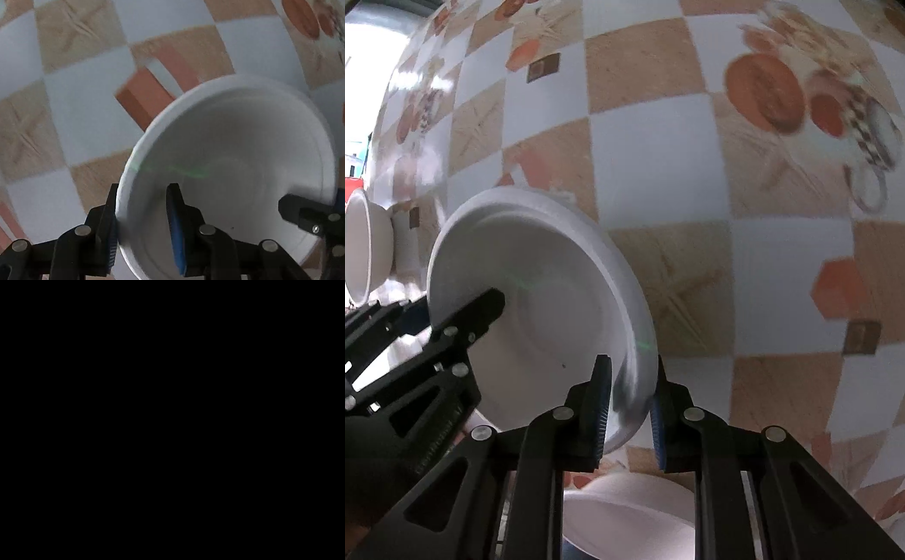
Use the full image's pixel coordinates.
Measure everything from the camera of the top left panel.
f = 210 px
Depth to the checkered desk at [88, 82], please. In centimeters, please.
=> Somewhere near 11.8 centimeters.
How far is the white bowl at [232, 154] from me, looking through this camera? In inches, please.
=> 5.5 inches.
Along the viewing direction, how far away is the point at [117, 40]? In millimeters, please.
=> About 118 millimeters from the camera.
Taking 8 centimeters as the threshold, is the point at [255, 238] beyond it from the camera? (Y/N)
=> Y
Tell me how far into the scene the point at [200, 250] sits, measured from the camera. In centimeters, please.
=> Depth: 7.9 centimeters.
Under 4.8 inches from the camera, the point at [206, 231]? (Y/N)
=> Y
